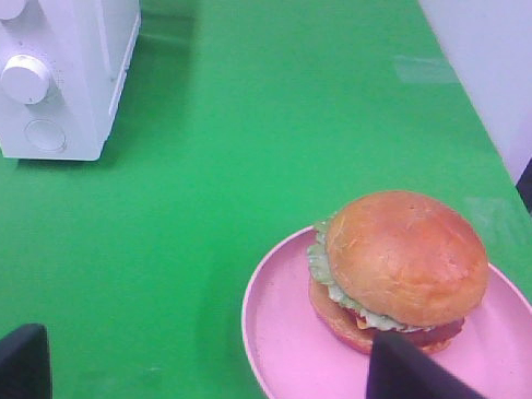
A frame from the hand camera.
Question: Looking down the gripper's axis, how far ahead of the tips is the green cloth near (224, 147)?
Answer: 43.9 centimetres or so.

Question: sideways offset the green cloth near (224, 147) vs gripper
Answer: Should be 2.0 centimetres to the right.

